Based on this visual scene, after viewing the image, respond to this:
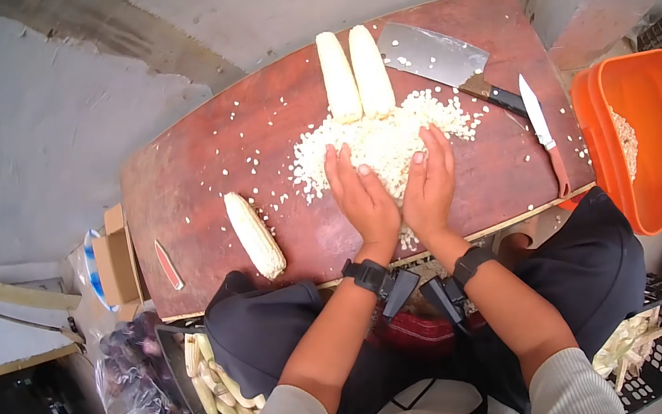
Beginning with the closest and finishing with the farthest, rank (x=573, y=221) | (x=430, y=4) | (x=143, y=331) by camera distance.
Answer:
(x=573, y=221) < (x=430, y=4) < (x=143, y=331)

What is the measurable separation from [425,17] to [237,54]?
13.30 inches

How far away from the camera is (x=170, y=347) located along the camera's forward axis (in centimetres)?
67.4

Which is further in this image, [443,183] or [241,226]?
[241,226]

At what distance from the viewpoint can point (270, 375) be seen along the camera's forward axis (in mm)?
301

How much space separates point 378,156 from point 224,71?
34.4 centimetres

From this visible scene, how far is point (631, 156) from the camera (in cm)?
39.7

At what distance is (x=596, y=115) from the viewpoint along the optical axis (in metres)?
0.274

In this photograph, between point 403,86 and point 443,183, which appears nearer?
point 443,183

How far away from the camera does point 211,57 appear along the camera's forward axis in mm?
420

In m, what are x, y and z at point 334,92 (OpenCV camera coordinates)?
(0.002, -0.171, 0.400)

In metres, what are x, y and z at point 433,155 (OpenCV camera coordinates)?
(0.129, -0.065, 0.338)

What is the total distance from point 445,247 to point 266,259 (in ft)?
0.859

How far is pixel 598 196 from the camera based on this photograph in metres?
0.265

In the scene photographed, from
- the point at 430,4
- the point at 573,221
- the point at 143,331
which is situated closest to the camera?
the point at 573,221

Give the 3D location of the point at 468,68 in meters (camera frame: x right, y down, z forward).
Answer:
(0.213, -0.219, 0.370)

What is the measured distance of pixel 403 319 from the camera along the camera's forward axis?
1.716 ft

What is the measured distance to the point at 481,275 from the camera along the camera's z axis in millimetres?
290

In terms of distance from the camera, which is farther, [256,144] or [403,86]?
[256,144]

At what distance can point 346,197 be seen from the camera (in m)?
0.371

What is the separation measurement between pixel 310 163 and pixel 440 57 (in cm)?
27.1

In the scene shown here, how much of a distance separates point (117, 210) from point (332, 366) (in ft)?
2.875

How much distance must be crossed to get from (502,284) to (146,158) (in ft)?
2.333
